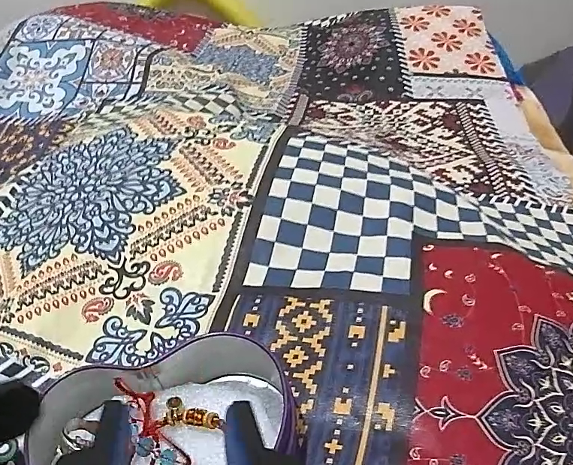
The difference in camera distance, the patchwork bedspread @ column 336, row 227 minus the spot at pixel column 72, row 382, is 0.096 m.
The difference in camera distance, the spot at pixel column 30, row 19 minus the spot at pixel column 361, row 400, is 0.366 m.
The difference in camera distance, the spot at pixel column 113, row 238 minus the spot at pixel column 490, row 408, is 0.083 m.
